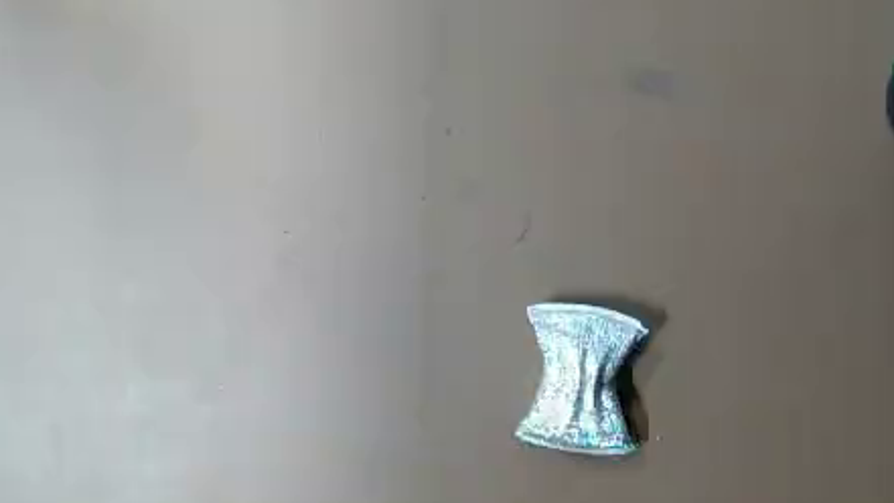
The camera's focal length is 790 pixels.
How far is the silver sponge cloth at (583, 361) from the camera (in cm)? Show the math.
Real size ~ 11.8 cm
Opposite edges: (574, 450), (589, 305)
Apparent size = sqrt((589 - 574)**2 + (450 - 305)**2) = 146 px
Depth = focal length * real size / apparent size = 790 * 11.8 / 146 = 63.8 cm
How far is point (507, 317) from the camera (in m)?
0.636
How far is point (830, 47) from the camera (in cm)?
59.8
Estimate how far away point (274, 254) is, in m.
0.641
